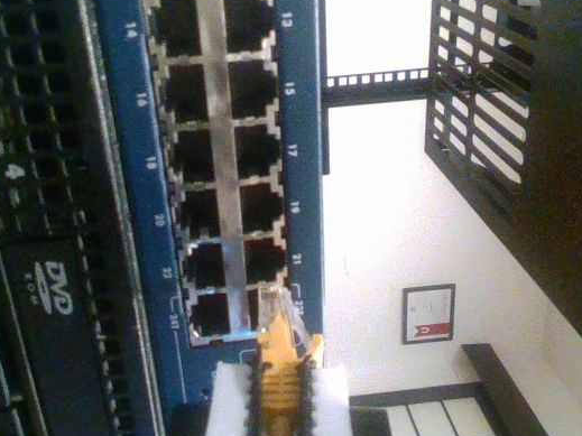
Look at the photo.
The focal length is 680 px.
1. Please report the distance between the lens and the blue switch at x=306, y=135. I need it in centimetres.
Around 15.0 cm
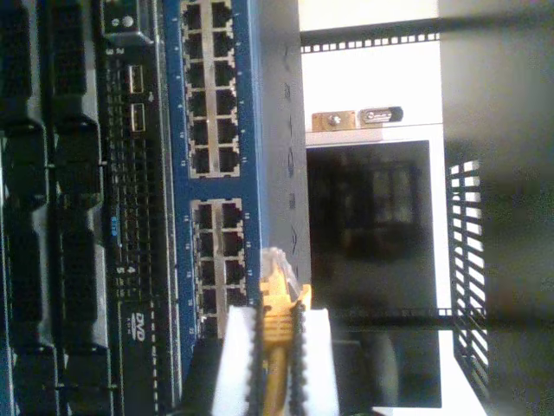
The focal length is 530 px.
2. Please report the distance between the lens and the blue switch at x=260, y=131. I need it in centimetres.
Around 26.3 cm
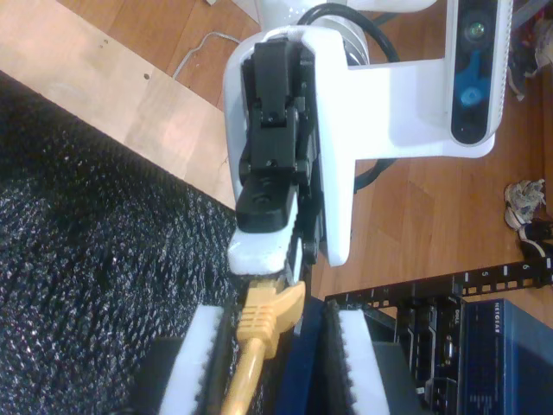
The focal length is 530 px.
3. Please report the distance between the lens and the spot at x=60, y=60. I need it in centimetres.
Around 62.5 cm
